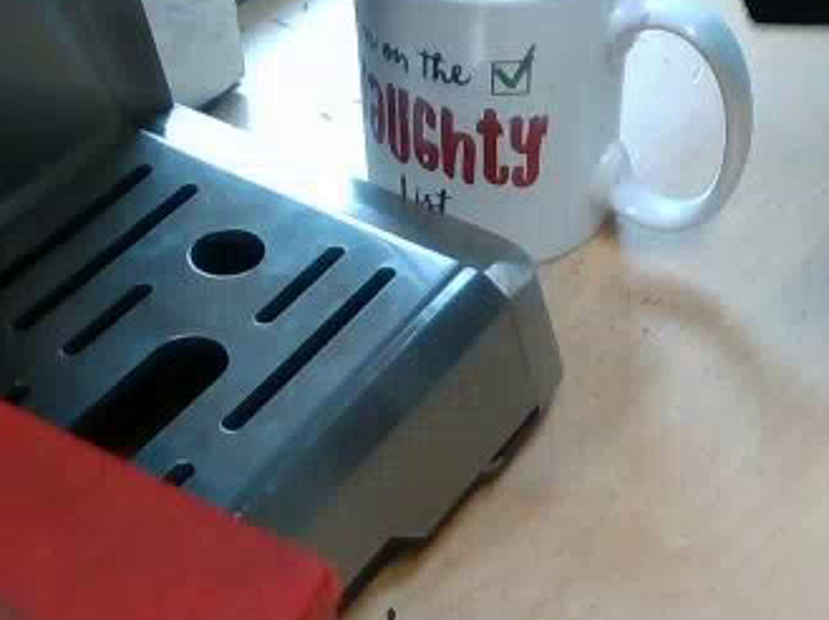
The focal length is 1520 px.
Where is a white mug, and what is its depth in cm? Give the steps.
Pixel: (485, 54)
Edges: (361, 71), (738, 42)
Size in pixels = √((738 − 361)² + (71 − 42)²) = 378 px
Physical size ≈ 10.9 cm
Distance = focal length × physical size / size in pixels = 1520 × 10.9 / 378 = 43.8 cm
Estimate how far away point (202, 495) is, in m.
0.332
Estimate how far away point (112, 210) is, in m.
0.399
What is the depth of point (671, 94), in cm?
54.8
